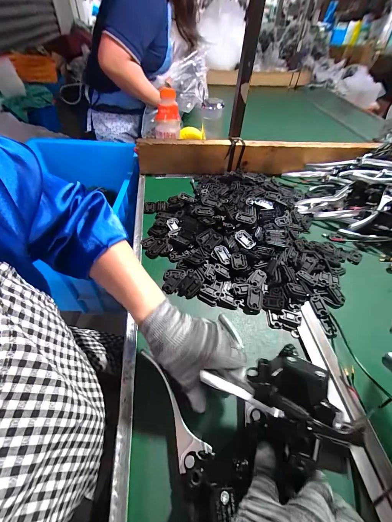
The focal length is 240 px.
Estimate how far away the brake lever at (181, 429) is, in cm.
29.2
